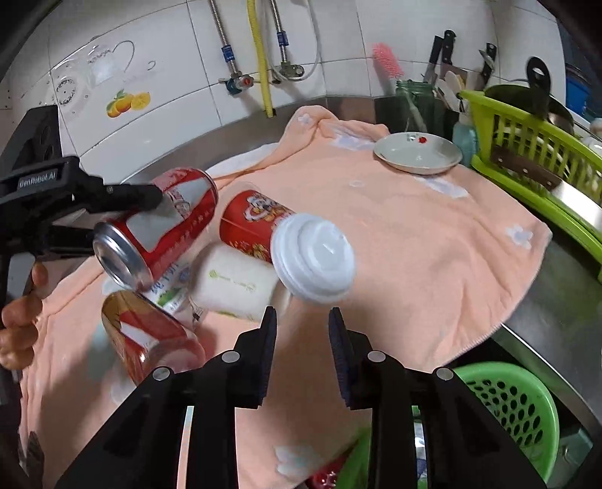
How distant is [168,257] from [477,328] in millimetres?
283

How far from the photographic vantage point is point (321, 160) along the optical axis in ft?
1.45

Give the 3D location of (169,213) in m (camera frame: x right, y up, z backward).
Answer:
(-0.092, 0.030, -0.144)

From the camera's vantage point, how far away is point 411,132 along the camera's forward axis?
0.43m

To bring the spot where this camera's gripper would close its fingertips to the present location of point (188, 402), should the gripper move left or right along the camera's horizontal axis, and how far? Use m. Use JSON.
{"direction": "left", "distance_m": 0.039}

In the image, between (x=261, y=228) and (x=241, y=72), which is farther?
(x=241, y=72)

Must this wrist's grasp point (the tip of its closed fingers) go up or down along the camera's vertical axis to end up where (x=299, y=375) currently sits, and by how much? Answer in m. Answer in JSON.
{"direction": "down", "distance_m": 0.064}

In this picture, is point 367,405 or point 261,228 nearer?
point 367,405

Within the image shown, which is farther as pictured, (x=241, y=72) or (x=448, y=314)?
(x=241, y=72)

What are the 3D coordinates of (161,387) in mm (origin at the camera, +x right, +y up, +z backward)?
(-44, -42, -56)

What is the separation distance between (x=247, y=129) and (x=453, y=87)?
510 mm

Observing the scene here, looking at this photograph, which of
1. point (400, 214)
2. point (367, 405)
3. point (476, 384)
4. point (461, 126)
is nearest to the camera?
point (367, 405)

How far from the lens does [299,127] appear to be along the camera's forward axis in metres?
0.51

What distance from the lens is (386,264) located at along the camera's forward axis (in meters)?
0.24

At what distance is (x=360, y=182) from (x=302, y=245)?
22.6 centimetres

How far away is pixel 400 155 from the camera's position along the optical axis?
40.1cm

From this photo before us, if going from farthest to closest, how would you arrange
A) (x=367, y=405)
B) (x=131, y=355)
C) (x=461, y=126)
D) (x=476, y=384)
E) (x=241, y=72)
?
(x=241, y=72)
(x=461, y=126)
(x=476, y=384)
(x=131, y=355)
(x=367, y=405)

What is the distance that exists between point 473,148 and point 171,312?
1.825 ft

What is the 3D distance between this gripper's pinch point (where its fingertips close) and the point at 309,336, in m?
0.08

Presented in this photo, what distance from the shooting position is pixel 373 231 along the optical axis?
0.911ft

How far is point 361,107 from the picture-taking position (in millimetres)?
480

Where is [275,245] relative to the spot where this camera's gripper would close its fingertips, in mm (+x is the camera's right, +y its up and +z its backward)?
(-22, 46, -67)

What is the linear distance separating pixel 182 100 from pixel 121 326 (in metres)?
0.46

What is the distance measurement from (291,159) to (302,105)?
180mm

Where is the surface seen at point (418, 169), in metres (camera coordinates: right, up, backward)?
(0.207, 0.150, -0.346)

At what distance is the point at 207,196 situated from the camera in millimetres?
183

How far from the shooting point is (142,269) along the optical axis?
12.0 centimetres
